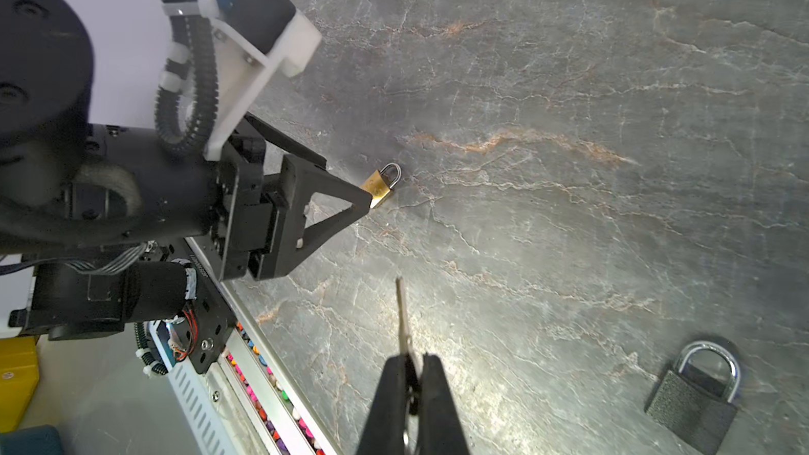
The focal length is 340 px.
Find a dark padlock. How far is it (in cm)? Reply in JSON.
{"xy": [685, 407], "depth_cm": 18.4}
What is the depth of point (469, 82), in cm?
30.1
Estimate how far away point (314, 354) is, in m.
0.319
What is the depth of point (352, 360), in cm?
29.9
